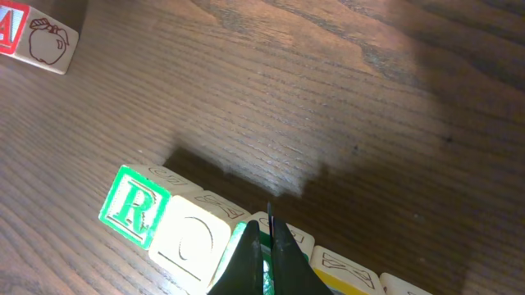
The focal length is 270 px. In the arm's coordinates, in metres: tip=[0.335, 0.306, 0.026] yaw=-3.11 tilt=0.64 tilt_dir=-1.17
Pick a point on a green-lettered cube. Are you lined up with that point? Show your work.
Green-lettered cube: pixel (146, 184)
Where the gripper would land if lowered vertically: (279, 230)
Gap right in the image ≈ -0.052 m
Gap up in the image ≈ 0.021 m
Image right, in the arm's axes = (cos(yaw), sin(yaw)) = (cos(-3.11), sin(-3.11)) = (-1.000, -0.032)
Image up, in the arm's axes = (-sin(yaw), cos(yaw)) = (0.032, -1.000)
Move = gap right × image right + gap up × image up = -0.052 × (-1.000, -0.032) + 0.021 × (0.032, -1.000) = (0.053, -0.019) m
Goal = tip + move = (0.335, 0.306) + (0.053, -0.019) = (0.388, 0.287) m
Distance to move = √(0.053² + (-0.019)²) = 0.056 m
Lined up (within 0.02 m)? 0.056 ≥ 0.02, so no
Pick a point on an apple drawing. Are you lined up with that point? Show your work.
Apple drawing: pixel (47, 37)
Where the gripper would land if lowered vertically: (279, 230)
Gap right in the image ≈ -0.136 m
Gap up in the image ≈ 0.108 m
Image right, in the arm's axes = (cos(yaw), sin(yaw)) = (cos(-3.11), sin(-3.11)) = (-1.000, -0.032)
Image up, in the arm's axes = (-sin(yaw), cos(yaw)) = (0.032, -1.000)
Move = gap right × image right + gap up × image up = -0.136 × (-1.000, -0.032) + 0.108 × (0.032, -1.000) = (0.139, -0.104) m
Goal = tip + move = (0.335, 0.306) + (0.139, -0.104) = (0.474, 0.202) m
Distance to move = √(0.139² + (-0.104)²) = 0.174 m
Lined up (within 0.02 m)? 0.174 ≥ 0.02, so no
